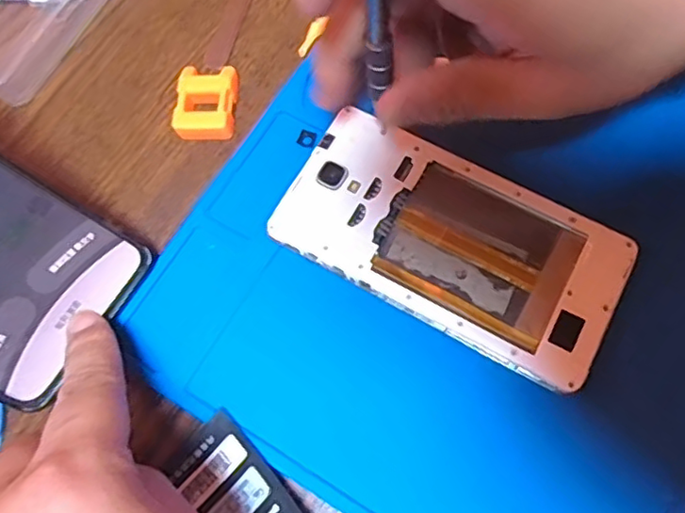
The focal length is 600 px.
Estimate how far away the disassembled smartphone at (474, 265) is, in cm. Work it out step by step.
Edges: (301, 167), (611, 322)
Actual span across the view ≈ 14.5 cm
Span in the image = √((611 - 301)² + (322 - 167)²) = 347 px
Depth = focal length · actual span / span in the image = 600 · 14.5 / 347 = 25.1 cm
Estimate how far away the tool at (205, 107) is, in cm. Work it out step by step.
Edges: (192, 66), (192, 140)
Actual span across the view ≈ 3.4 cm
Span in the image = 140 - 66 = 74 px
Depth = focal length · actual span / span in the image = 600 · 3.4 / 74 = 27.6 cm
